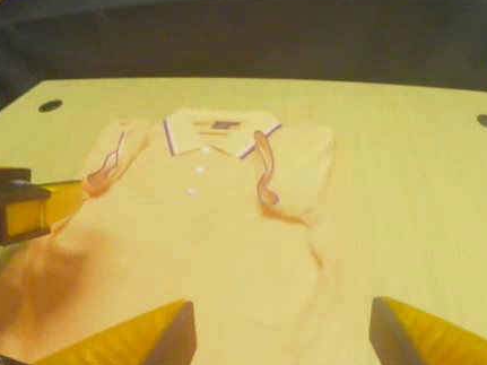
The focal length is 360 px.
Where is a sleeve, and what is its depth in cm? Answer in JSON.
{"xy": [294, 154], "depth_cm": 46.7}
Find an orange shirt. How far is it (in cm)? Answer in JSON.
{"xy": [198, 227], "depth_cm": 36.3}
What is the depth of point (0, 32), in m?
0.69
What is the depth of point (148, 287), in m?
0.29
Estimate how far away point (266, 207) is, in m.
0.39
